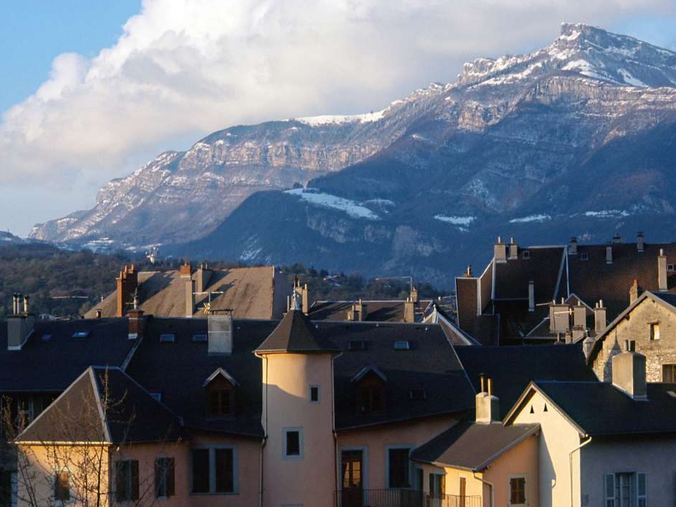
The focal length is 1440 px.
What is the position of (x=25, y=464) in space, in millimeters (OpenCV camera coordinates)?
(-11252, 7617, 52073)

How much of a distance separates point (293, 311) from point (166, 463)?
27.8ft

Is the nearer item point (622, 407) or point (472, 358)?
point (622, 407)

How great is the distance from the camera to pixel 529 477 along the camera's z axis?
54.4m

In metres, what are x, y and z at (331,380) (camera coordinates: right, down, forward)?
(-0.28, 5.17, 58.43)

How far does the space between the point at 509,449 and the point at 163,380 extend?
49.7 feet

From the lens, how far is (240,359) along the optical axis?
61542 millimetres

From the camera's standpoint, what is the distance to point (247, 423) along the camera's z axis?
2311 inches

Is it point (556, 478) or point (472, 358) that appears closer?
point (556, 478)

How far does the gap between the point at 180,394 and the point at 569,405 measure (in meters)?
16.2

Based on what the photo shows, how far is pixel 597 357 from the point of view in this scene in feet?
212

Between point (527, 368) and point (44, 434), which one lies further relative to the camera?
point (527, 368)

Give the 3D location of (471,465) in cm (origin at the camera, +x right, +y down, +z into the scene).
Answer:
(501, 797, 5399)

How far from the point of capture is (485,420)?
192ft

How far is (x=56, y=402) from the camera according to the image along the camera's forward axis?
55.1 meters

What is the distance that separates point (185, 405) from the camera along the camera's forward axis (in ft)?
193

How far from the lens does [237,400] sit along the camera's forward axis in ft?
195

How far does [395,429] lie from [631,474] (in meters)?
10.7

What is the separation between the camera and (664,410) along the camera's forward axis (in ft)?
179

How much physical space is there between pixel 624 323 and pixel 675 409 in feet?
25.8

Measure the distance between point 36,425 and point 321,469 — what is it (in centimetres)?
1164
